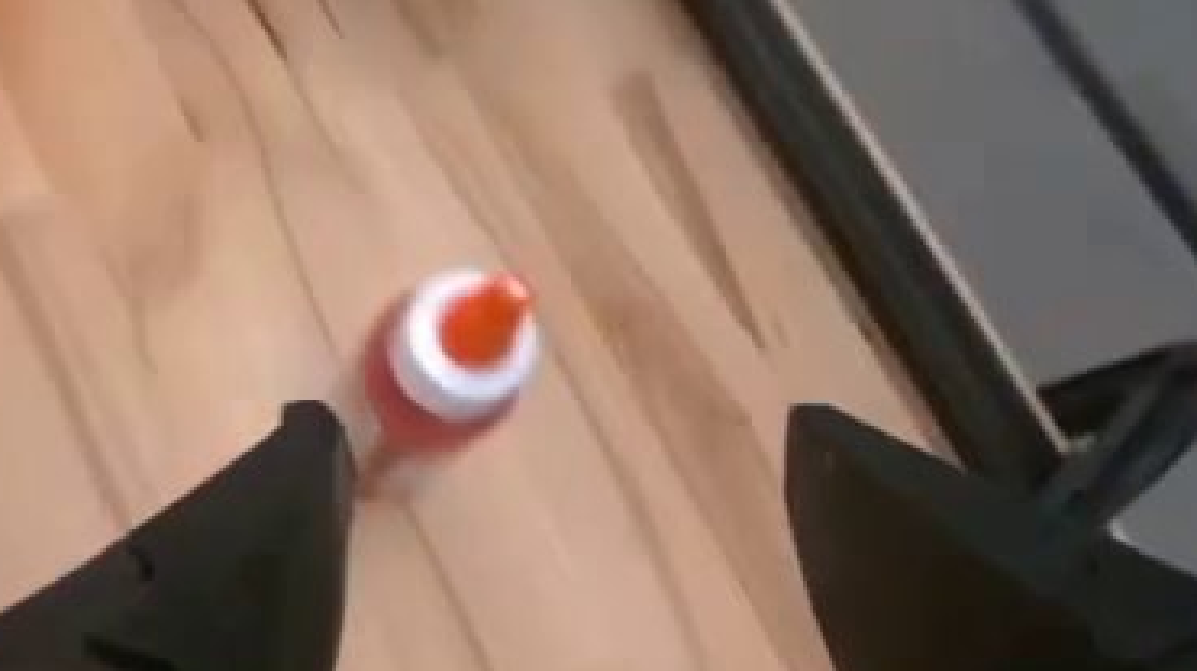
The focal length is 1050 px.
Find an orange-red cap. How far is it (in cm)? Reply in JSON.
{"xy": [485, 317], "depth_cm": 19.9}
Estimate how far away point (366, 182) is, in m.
0.32
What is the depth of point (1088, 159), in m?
1.63
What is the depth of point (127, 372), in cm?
27.8
